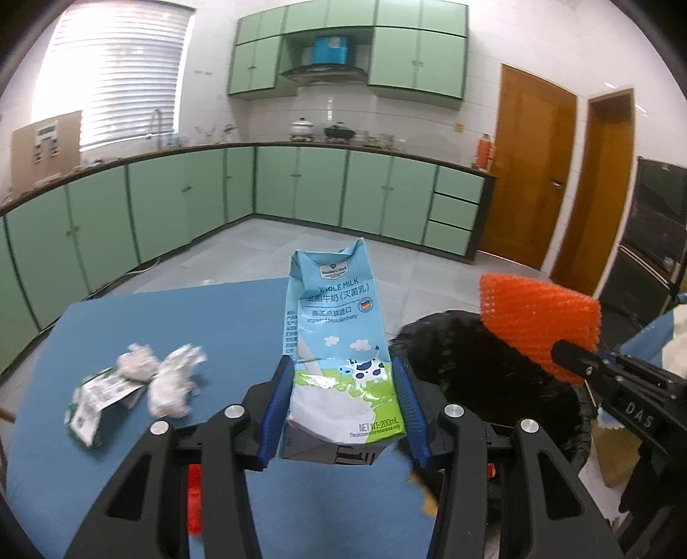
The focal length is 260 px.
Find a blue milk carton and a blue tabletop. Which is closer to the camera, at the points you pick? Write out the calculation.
Blue milk carton: pixel (337, 348), depth ≈ 12.6 cm
Blue tabletop: pixel (215, 318), depth ≈ 37.2 cm
Compare the depths: 12.6 < 37.2
Closer: blue milk carton
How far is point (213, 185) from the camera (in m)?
1.754
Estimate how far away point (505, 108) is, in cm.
159.8
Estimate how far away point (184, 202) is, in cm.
153.8
